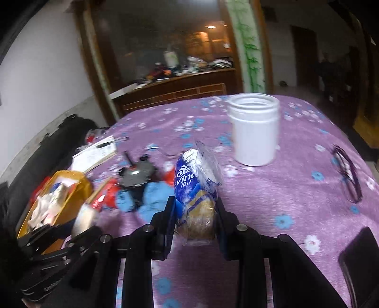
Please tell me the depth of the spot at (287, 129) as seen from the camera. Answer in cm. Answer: 30 centimeters
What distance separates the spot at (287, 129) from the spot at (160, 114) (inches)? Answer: 17 inches
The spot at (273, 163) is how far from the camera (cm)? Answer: 23 centimeters
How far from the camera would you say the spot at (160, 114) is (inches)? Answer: 21 inches
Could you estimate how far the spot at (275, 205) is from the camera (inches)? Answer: 7 inches
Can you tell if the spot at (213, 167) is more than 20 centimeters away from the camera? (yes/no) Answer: no
